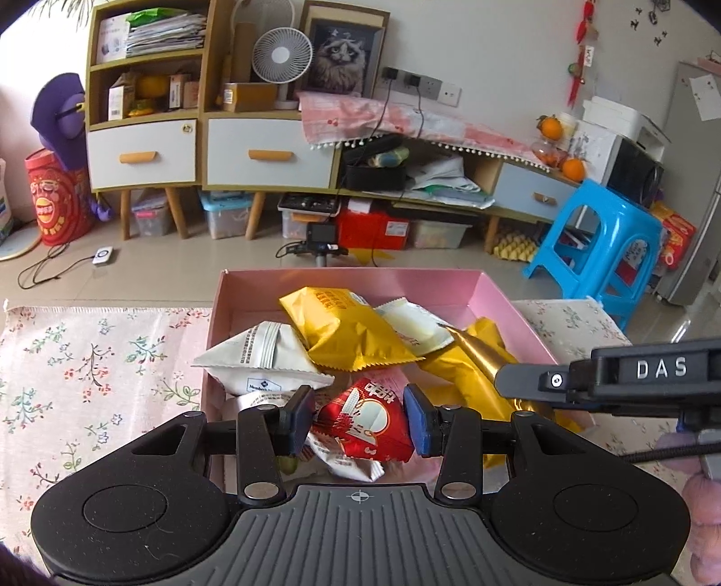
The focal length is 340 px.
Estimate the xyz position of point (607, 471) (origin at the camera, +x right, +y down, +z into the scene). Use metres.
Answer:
(0.056, 0.036, 0.055)

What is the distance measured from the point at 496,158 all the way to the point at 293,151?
2.161ft

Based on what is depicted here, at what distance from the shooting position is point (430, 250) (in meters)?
1.180

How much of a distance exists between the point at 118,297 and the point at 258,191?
0.508m

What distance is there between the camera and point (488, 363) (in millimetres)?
209

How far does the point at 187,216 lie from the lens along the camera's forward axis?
979 mm

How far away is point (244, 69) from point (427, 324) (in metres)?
0.968

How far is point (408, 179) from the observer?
1.003 meters

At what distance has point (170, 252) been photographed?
0.905m

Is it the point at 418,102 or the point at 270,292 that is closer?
the point at 270,292

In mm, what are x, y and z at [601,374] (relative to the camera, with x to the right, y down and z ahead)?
(89, 23, 100)

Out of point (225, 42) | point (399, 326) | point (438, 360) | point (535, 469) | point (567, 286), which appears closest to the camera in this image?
point (535, 469)

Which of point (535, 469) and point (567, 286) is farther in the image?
point (567, 286)

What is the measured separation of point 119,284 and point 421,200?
93.4cm

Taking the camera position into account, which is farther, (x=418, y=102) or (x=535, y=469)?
(x=418, y=102)

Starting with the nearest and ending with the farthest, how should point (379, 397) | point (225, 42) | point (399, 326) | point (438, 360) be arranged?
point (379, 397) → point (438, 360) → point (399, 326) → point (225, 42)

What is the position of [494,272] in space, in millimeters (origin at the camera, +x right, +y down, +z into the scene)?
(483, -142, 1153)

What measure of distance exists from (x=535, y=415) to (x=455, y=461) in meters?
0.039

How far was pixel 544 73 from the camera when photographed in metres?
0.995

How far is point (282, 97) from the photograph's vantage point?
0.870 m

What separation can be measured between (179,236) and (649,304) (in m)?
2.248

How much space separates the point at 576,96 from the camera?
3.436 feet

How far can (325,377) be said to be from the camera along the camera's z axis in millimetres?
183
